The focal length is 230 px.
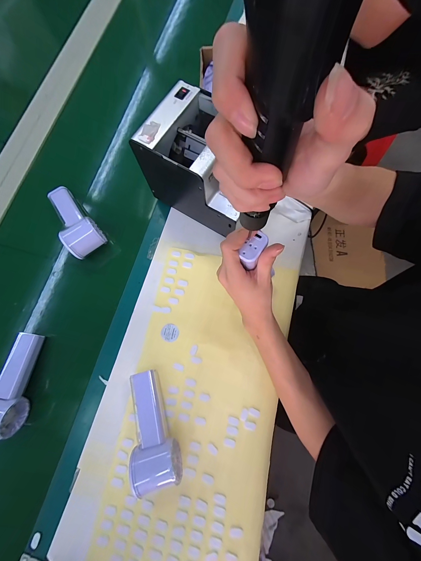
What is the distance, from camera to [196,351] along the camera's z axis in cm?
38.3

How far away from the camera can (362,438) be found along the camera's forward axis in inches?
9.19

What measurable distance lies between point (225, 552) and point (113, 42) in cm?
102.6

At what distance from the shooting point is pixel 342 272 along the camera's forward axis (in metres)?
1.197

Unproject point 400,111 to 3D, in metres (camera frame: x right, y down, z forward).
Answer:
(0.597, -0.531, 0.729)

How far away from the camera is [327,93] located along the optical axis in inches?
3.34

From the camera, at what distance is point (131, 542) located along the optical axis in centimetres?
32.3

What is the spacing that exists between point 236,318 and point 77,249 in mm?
300

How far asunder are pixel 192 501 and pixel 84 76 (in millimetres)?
892

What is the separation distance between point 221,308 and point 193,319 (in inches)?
2.01

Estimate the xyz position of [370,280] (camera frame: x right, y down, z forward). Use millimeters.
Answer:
(799, 1, 1157)

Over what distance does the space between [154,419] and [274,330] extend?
21.2 cm

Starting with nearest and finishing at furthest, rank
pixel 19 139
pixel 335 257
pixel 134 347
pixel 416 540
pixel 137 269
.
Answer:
pixel 416 540
pixel 134 347
pixel 137 269
pixel 19 139
pixel 335 257

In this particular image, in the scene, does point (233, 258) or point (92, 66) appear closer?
point (233, 258)

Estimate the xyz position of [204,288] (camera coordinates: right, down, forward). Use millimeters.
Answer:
(-10, 14, 413)

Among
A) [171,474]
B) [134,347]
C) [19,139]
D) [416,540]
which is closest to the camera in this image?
[416,540]

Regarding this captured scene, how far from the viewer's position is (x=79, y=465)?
345 millimetres

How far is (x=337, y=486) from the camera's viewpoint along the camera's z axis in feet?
0.854

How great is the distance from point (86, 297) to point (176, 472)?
311 mm

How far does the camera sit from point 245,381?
1.219 ft

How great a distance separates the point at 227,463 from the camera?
34.5cm

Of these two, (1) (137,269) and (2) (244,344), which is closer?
(2) (244,344)

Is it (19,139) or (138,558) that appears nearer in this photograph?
(138,558)
